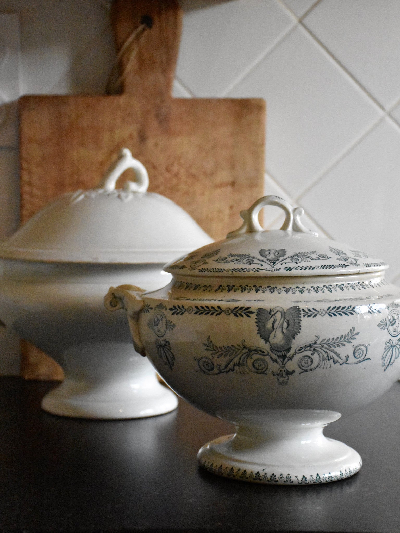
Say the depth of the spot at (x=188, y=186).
1325 mm.
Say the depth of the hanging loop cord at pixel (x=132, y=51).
1311 mm.
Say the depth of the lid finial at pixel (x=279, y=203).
919 mm.
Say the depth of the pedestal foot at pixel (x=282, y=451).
891 mm.
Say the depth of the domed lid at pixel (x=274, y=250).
872 mm.
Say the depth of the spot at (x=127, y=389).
1129 mm.
